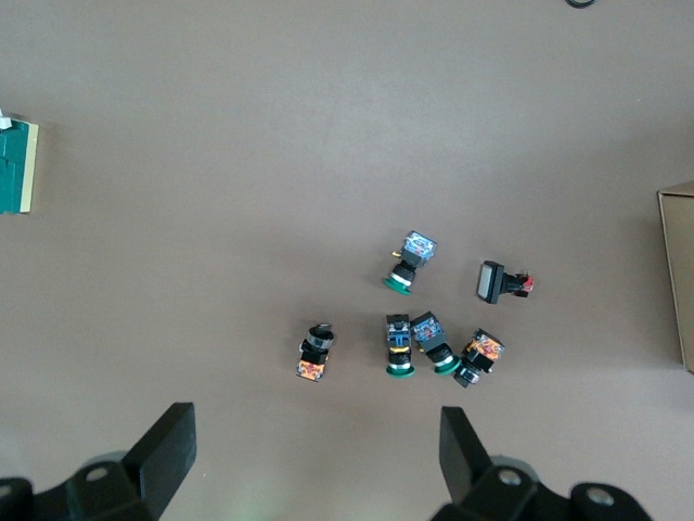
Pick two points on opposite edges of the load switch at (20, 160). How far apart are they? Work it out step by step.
Real size ≈ 12.3 cm
Endpoints: (20, 119), (20, 213)
Size in pixels = 213 - 119 = 94 px
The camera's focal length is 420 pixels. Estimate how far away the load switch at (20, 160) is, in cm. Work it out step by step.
Distance from the camera = focal length × real size / size in pixels = 420 × 12.3 / 94 = 55.0 cm
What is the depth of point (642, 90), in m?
0.502
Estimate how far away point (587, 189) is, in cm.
52.7
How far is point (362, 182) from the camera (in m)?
0.543
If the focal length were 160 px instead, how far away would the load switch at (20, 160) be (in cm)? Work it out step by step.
Distance from the camera = focal length × real size / size in pixels = 160 × 12.3 / 94 = 20.9 cm
